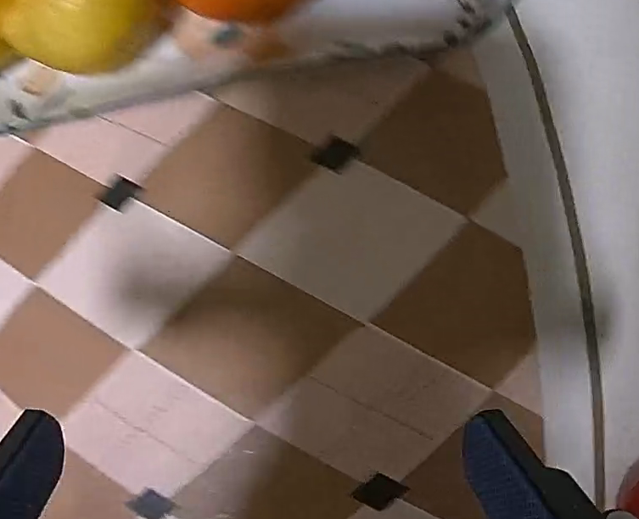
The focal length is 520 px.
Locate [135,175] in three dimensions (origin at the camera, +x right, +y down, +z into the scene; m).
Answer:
(-0.069, -0.032, 0.187)

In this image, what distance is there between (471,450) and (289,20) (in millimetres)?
157

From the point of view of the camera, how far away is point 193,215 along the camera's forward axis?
0.183 m

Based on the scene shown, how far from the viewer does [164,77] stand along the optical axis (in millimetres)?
181

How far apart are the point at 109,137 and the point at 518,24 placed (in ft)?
0.564

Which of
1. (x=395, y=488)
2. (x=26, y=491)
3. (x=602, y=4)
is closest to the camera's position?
(x=26, y=491)

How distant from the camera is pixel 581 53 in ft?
0.602

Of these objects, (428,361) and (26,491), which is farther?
(428,361)

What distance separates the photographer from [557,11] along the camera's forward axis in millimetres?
186

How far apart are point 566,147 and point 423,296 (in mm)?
80

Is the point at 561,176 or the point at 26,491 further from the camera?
the point at 561,176

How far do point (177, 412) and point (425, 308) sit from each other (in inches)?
3.69

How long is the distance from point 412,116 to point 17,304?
0.558 ft

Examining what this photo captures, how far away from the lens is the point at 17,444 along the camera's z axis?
0.085 metres

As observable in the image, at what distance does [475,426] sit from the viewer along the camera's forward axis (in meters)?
0.109

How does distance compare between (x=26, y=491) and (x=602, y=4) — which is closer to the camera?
(x=26, y=491)

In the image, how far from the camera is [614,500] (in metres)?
0.159

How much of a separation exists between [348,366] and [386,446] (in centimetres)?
3.1

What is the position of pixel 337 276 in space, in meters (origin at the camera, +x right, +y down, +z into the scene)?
(0.006, 0.006, 0.177)

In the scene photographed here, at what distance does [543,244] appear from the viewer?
17.4 centimetres

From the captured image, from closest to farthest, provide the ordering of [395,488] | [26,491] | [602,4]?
[26,491], [395,488], [602,4]

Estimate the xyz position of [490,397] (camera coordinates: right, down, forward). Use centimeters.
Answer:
(6.0, 4.7, 16.8)

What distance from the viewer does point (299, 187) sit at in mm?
182
